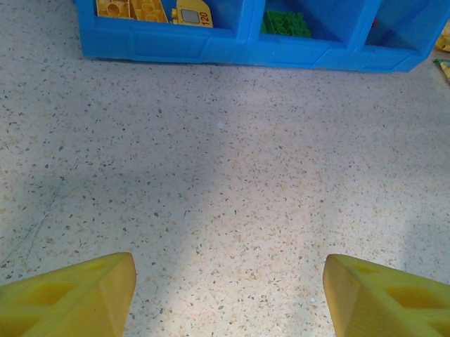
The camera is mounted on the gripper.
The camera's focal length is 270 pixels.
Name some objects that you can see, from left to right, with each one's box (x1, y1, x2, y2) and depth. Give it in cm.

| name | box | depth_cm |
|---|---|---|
| blue plastic bin | [76, 0, 450, 72] | 46.3 |
| yellow toy brick | [172, 0, 213, 27] | 29.7 |
| green toy brick | [263, 11, 311, 37] | 36.9 |

